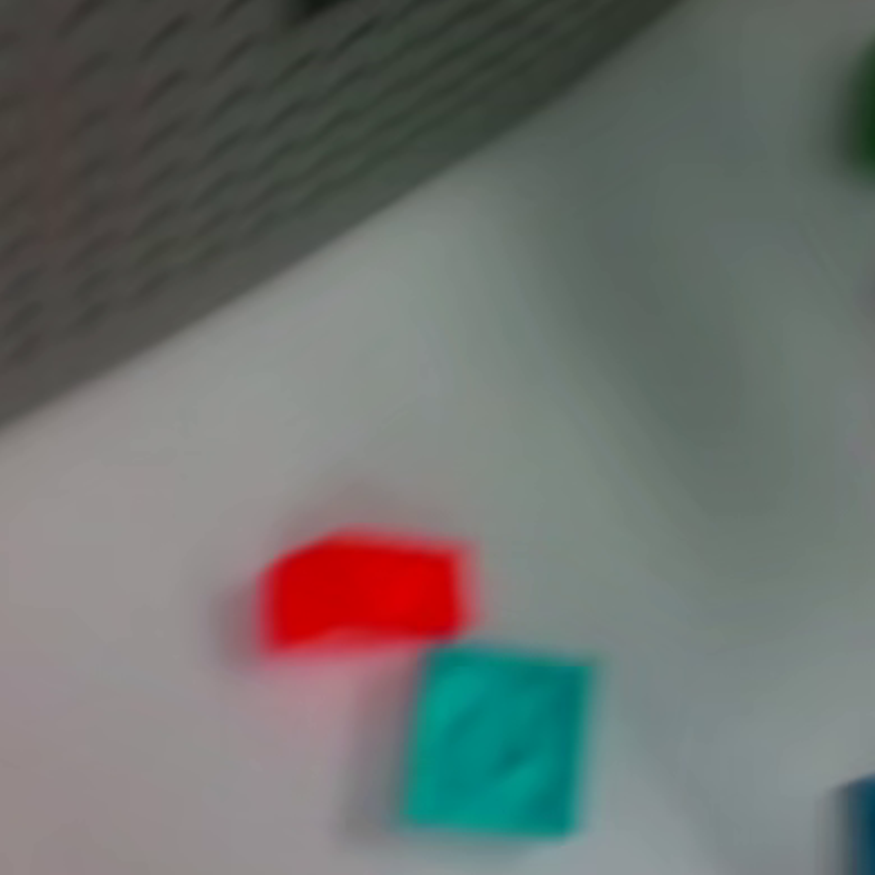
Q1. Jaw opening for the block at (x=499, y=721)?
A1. 3.2 cm wide.

